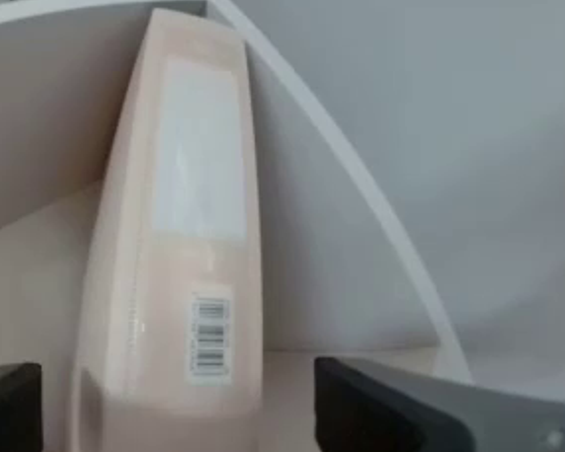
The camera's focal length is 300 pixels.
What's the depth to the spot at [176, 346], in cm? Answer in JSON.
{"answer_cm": 9.2}
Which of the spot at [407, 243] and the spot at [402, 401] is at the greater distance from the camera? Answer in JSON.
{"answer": "spot at [407, 243]"}
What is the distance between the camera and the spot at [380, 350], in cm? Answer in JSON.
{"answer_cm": 23.1}
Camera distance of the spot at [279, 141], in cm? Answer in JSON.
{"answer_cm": 19.6}
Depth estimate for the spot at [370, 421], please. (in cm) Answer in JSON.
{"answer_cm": 8.5}
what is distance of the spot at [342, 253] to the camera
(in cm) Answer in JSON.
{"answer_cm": 21.3}
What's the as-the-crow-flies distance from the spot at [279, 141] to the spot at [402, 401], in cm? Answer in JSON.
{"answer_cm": 16.1}
